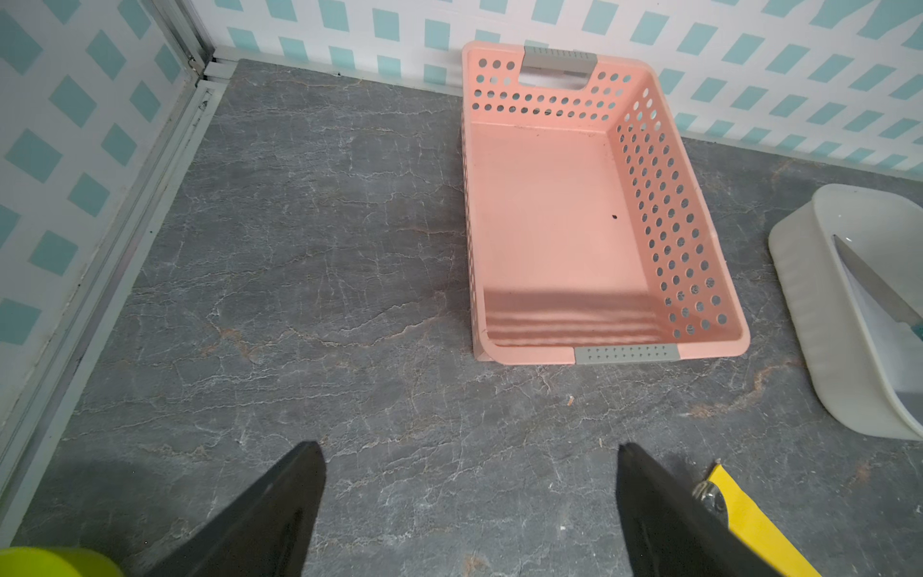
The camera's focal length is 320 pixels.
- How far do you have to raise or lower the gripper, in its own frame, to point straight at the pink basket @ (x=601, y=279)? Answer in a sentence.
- Move the gripper 6.5 cm down.
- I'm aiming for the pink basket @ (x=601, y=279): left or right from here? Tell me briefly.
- Right, as far as I can tell.
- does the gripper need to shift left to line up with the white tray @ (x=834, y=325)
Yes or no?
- No
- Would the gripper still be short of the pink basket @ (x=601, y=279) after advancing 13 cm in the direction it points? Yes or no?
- Yes
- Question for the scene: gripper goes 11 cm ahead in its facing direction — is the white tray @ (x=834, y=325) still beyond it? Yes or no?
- Yes
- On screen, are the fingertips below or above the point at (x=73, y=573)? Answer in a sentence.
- In the picture, the fingertips are above the point at (x=73, y=573).
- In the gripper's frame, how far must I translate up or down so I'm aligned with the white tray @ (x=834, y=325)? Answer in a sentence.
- Go 9.0 cm down.
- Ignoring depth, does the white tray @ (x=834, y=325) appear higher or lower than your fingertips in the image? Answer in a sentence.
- The white tray @ (x=834, y=325) is higher in the image.
